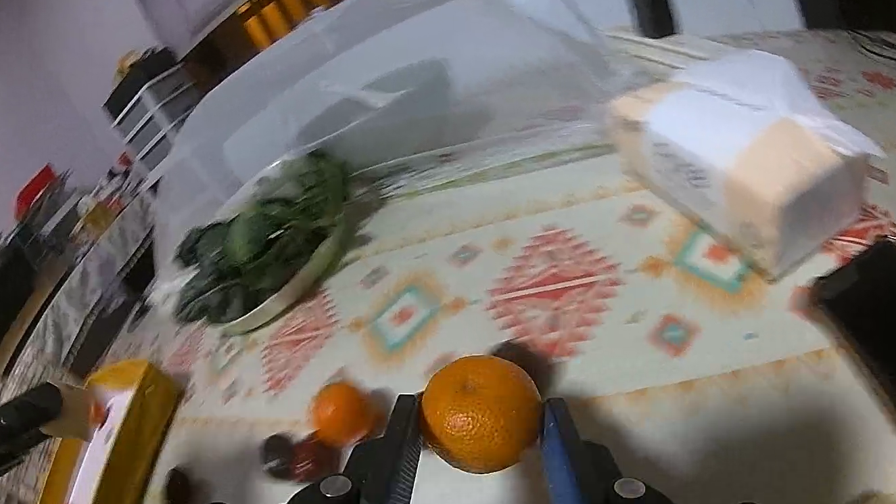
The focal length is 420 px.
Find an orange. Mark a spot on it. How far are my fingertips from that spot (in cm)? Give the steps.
Where the fingertips would meet: at (479, 414), depth ≈ 12.9 cm
Orange: at (481, 405), depth ≈ 10.8 cm
Forward = object depth - fingertip depth = 10.8 - 12.9 = -2.1 cm
Right of the fingertips ≈ 0.0 cm
Down from the fingertips ≈ -0.9 cm
Total distance = √(forward² + right² + down²) = √((-2.1)² + 0.0² + (-0.9)²) = 2.3 cm
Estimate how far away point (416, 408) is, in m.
0.114
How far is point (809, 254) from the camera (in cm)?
15.7
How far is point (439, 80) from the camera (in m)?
0.321
